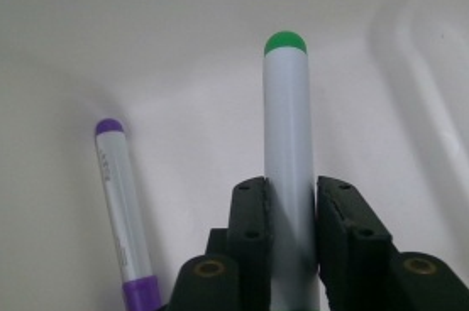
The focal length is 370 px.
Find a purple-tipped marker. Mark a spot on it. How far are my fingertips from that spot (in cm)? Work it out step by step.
Where the fingertips would meet: at (289, 202), depth ~ 11.2 cm
Purple-tipped marker: at (143, 296), depth ~ 18.3 cm
Ahead = object depth - fingertip depth = 18.3 - 11.2 = 7.1 cm
Right of the fingertips ~ -6.7 cm
Down from the fingertips ~ 5.1 cm
Distance = sqrt(ahead**2 + right**2 + down**2) = sqrt(7.1**2 + (-6.7)**2 + 5.1**2) = 11.0 cm
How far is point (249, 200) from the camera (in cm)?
9.3
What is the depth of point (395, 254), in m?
0.075
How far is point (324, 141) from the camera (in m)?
0.206
